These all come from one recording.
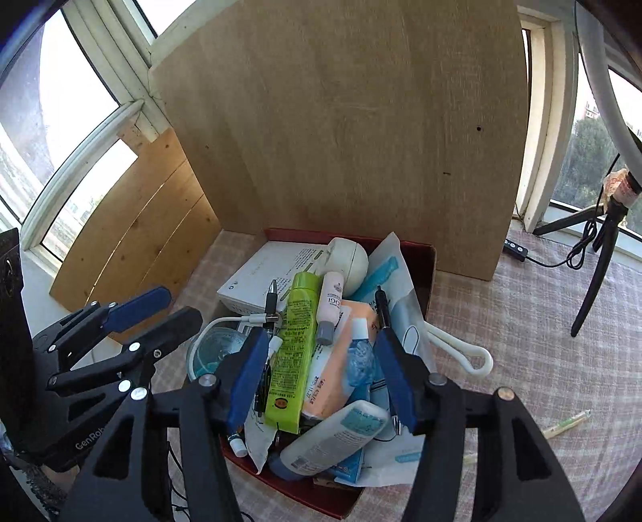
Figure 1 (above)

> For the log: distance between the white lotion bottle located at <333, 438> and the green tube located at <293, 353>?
8.2 centimeters.
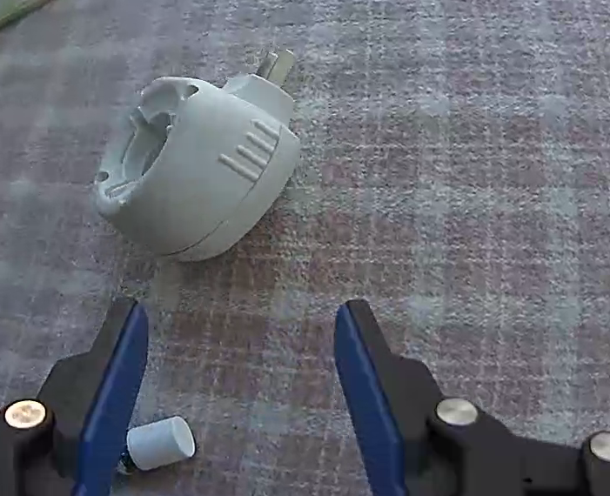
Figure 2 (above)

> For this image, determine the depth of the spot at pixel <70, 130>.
22.9 centimeters.
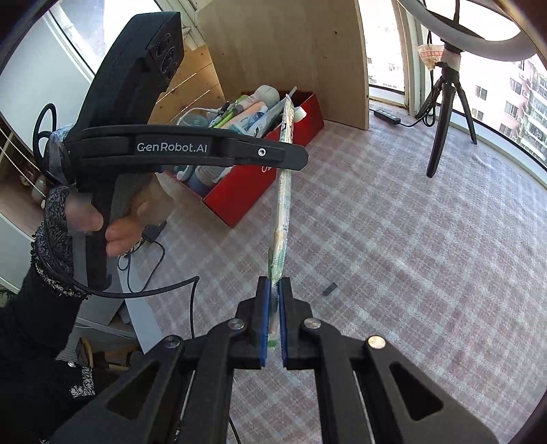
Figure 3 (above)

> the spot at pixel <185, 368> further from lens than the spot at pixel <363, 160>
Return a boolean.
False
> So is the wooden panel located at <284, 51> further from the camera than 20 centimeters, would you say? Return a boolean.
True
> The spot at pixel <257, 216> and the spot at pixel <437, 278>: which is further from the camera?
The spot at pixel <257, 216>.
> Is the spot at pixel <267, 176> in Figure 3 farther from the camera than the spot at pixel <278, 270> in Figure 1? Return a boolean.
True
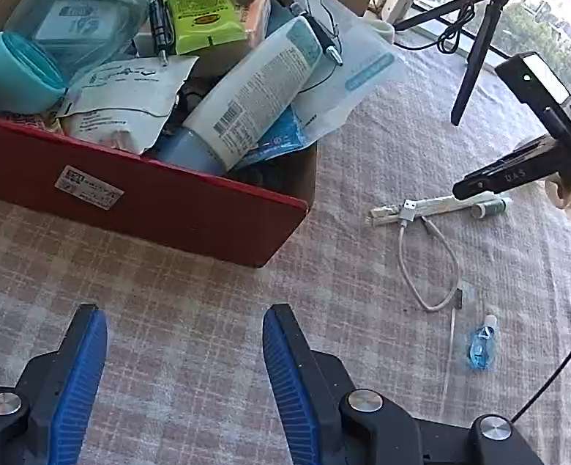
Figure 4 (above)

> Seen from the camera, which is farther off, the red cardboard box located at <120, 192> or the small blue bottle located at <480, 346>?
The small blue bottle.
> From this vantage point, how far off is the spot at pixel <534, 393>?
38.5 centimeters.
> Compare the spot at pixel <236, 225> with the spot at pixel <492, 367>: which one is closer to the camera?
The spot at pixel <236, 225>.
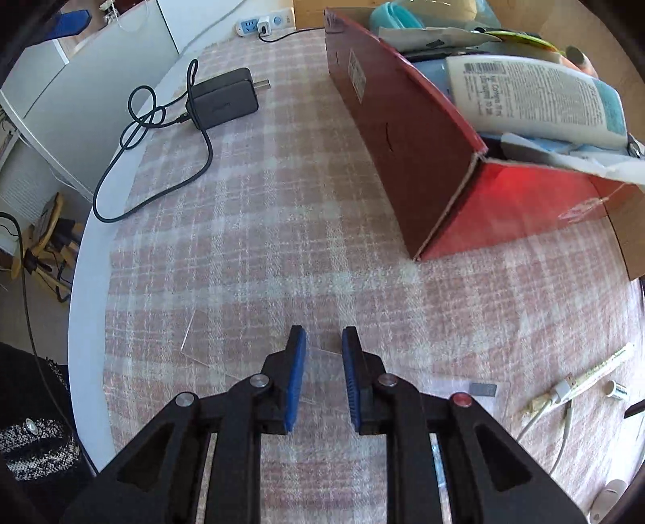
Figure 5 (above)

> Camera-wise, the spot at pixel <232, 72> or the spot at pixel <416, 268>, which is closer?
The spot at pixel <416, 268>.
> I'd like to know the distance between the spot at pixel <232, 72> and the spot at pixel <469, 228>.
24.6 centimeters.
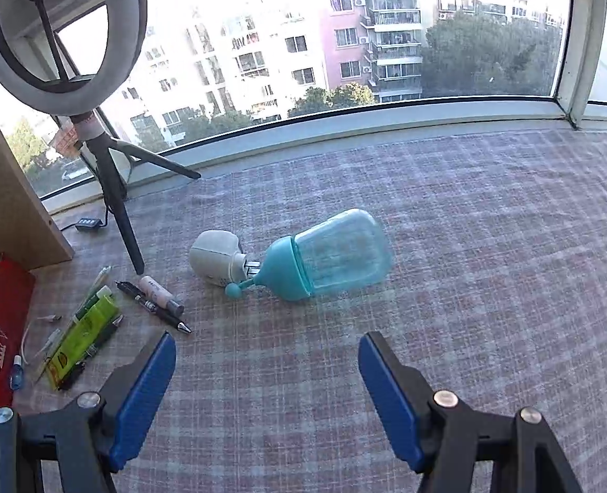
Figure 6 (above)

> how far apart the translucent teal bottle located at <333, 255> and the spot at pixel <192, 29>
35.2 centimeters.
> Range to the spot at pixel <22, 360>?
32.7 centimeters.
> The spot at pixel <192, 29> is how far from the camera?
34.6 centimeters.
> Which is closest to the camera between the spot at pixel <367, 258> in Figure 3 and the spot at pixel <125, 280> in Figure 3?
The spot at pixel <367, 258> in Figure 3.
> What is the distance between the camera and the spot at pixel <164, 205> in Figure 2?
15.8 centimeters.
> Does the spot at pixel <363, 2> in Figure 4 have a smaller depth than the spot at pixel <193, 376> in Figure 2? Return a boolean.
False
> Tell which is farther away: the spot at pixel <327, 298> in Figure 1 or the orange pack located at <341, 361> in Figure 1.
The spot at pixel <327, 298> in Figure 1.
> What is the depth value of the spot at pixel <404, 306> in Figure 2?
17.9 centimeters.
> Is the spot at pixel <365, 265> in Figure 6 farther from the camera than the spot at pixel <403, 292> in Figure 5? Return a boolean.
True
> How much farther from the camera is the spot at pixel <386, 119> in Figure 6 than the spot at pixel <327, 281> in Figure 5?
32.3 centimeters.
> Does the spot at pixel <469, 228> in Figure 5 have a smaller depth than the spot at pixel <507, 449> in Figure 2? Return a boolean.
False
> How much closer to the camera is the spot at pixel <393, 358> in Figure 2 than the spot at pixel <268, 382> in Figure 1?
11.1 centimeters.
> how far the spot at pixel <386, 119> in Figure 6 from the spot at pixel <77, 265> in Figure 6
54.2 centimeters.
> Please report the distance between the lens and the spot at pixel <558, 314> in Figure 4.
45.2 centimeters.
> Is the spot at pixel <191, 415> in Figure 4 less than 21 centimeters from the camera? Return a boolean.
False
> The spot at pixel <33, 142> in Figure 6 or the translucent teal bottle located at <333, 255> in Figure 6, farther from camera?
The spot at pixel <33, 142> in Figure 6.
